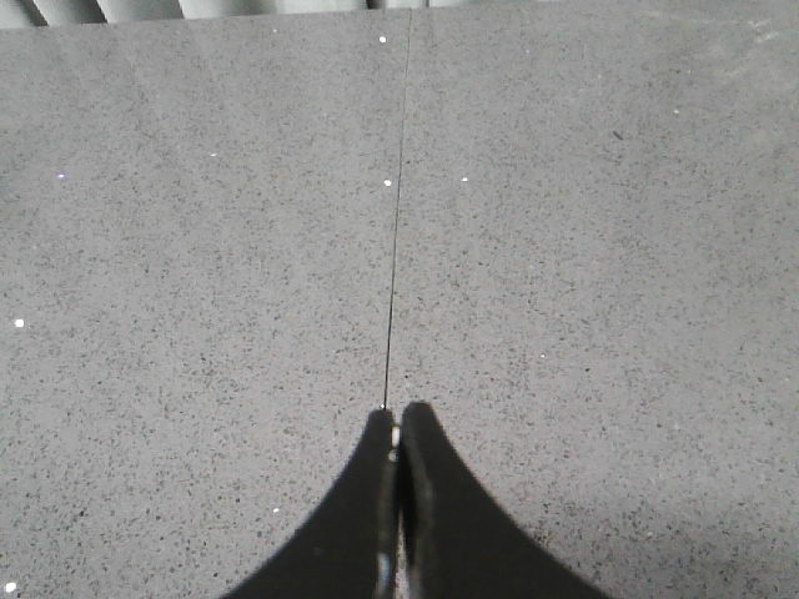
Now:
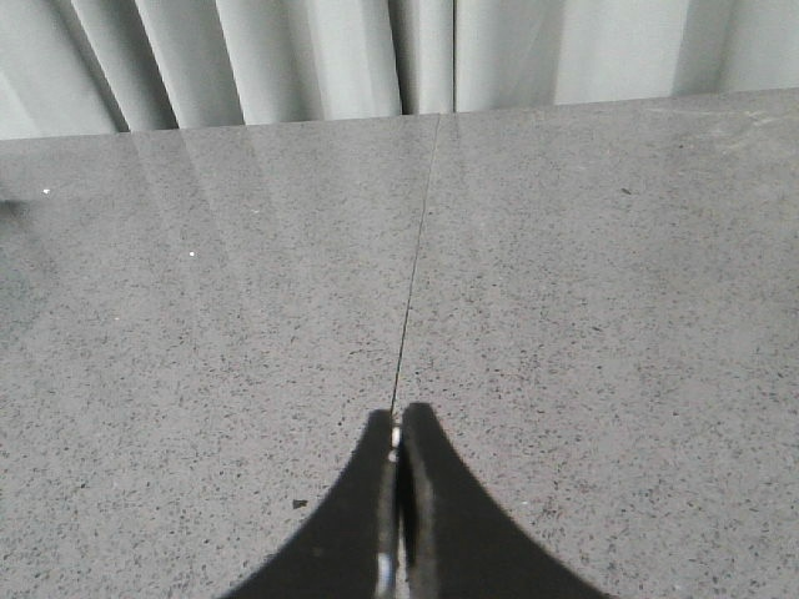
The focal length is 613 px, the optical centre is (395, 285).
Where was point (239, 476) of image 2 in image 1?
[238, 501]
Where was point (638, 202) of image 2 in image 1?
[630, 152]
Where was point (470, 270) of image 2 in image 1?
[454, 243]
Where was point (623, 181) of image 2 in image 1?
[615, 121]
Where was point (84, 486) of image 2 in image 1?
[83, 513]
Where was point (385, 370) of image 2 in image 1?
[373, 373]
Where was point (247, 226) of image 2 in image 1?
[206, 176]
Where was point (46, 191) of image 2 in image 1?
out of view
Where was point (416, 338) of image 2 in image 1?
[403, 333]
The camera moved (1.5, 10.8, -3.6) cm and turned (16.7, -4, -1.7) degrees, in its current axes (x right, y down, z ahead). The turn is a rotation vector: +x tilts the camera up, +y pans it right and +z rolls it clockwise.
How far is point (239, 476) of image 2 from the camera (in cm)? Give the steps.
Same point in image 1: (238, 501)
Lens distortion: small
Without the rotation = (238, 501) rotated by (-16.7, 4, 1.7) degrees = (251, 721)
Parallax in y = 721 - 476 = 245 px
Pixels from centre = 721 - 285 = 436 px
Depth = (focal length · move down - pixels from centre · move ahead) / parallax = (613 · 10.8 - 436 · (-3.6)) / 245 = (6620.4 - (-1569.6)) / 245 = 8190 / 245 = 33.4 cm
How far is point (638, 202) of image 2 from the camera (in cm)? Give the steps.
Same point in image 1: (630, 152)
Lens distortion: small
Without the rotation = (630, 152) rotated by (-16.7, 4, 1.7) degrees = (677, 339)
Parallax in y = 339 - 202 = 137 px
Pixels from centre = 339 - 285 = 54 px
Depth = (focal length · move down - pixels from centre · move ahead) / parallax = (613 · 10.8 - 54 · (-3.6)) / 137 = (6620.4 - (-194.4)) / 137 = 6814.8 / 137 = 49.7 cm
